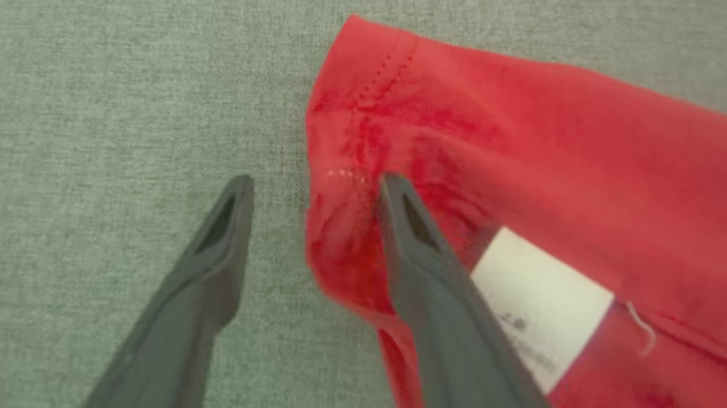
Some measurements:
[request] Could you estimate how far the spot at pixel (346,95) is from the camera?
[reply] The z-distance from the camera to the spot at pixel (346,95) is 126 mm.
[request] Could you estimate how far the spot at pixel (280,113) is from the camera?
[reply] The z-distance from the camera to the spot at pixel (280,113) is 124 mm.
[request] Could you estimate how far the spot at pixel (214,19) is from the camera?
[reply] The z-distance from the camera to the spot at pixel (214,19) is 128 mm.
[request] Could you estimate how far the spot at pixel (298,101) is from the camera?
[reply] The z-distance from the camera to the spot at pixel (298,101) is 125 mm.
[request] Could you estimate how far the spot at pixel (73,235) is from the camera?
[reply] The z-distance from the camera to the spot at pixel (73,235) is 109 mm.
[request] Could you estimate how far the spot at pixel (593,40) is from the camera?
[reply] The z-distance from the camera to the spot at pixel (593,40) is 143 mm.
